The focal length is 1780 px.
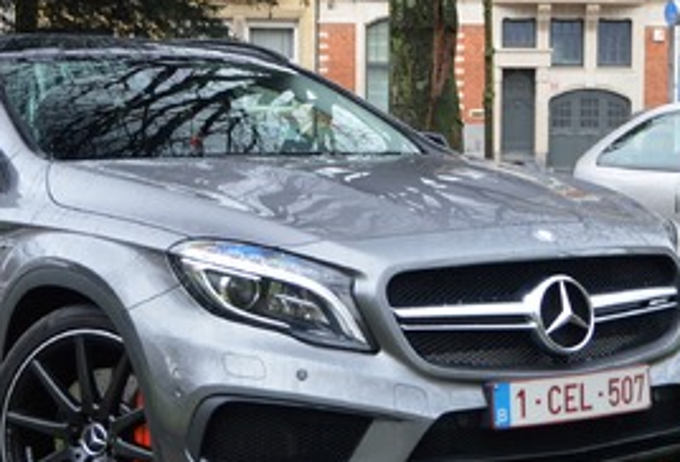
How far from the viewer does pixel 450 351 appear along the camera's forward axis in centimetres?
500

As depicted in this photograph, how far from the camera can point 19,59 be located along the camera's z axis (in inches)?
256

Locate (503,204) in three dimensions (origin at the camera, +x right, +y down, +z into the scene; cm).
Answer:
(51, -8, 552)

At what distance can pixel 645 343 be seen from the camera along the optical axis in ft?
18.0

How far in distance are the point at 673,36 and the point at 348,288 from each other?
5002 cm

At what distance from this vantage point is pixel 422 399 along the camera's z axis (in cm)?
487

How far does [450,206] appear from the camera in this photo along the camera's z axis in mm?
5400

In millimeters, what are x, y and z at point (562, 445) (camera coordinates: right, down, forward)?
(641, 618, 5140)

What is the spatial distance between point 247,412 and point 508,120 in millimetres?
51197

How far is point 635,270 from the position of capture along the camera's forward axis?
5521mm

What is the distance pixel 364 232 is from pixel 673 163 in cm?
841

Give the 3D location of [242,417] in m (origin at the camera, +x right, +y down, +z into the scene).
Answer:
(-0.27, 0.51, 4.90)

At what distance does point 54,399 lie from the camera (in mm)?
5411

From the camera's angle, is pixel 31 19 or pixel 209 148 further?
pixel 31 19

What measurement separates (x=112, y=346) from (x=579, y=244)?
141cm

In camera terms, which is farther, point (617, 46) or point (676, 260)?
point (617, 46)

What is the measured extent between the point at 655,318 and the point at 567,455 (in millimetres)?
648

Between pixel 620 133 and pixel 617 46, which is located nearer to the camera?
pixel 620 133

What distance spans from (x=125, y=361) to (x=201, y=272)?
14.6 inches

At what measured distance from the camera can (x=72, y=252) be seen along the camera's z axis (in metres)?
5.39

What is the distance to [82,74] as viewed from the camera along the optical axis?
21.2ft

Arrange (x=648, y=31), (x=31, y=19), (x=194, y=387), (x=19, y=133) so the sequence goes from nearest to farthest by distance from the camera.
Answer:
(x=194, y=387) < (x=19, y=133) < (x=31, y=19) < (x=648, y=31)

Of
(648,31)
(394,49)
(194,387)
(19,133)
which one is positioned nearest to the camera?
(194,387)
